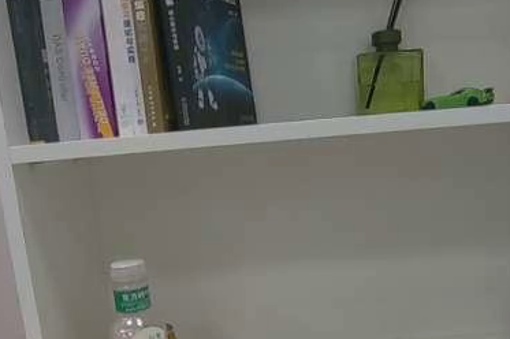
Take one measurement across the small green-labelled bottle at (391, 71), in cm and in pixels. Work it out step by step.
Actual size ≈ 8.9 cm
Opposite edges: (357, 71), (423, 71)
Apparent size = 423 - 357 = 66 px
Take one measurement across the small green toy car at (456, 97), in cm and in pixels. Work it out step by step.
Actual size ≈ 7.2 cm
Opposite edges: (426, 101), (494, 94)
Apparent size = √((494 - 426)² + (101 - 94)²) = 68 px
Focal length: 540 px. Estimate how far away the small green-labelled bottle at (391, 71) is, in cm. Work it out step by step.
Depth = focal length × actual size / apparent size = 540 × 8.9 / 66 = 72.8 cm
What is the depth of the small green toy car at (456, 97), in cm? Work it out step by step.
Depth = focal length × actual size / apparent size = 540 × 7.2 / 68 = 57.2 cm
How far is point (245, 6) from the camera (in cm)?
75.5
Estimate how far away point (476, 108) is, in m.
0.55
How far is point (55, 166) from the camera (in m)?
0.64
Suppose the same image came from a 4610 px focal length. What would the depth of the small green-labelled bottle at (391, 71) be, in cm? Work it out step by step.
Depth = focal length × actual size / apparent size = 4610 × 8.9 / 66 = 621.7 cm
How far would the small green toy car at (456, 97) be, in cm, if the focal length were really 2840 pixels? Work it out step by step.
Depth = focal length × actual size / apparent size = 2840 × 7.2 / 68 = 300.7 cm
